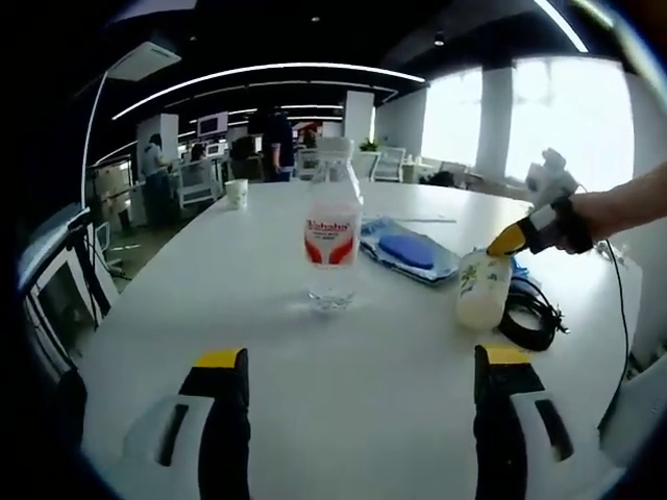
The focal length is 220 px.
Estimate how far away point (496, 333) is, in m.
0.21
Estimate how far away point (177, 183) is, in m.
2.00
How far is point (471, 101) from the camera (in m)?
2.51
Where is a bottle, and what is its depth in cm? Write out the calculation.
Position in the image: (331, 229)
Endpoints: (306, 221), (360, 225)
Size in the image = √((360 − 306)² + (225 − 221)²) = 54 px
Real size ≈ 4.8 cm
Distance from the camera = focal length × real size / size in the image = 220 × 4.8 / 54 = 19.6 cm
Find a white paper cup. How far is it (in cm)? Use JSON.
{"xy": [237, 188], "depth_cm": 54.7}
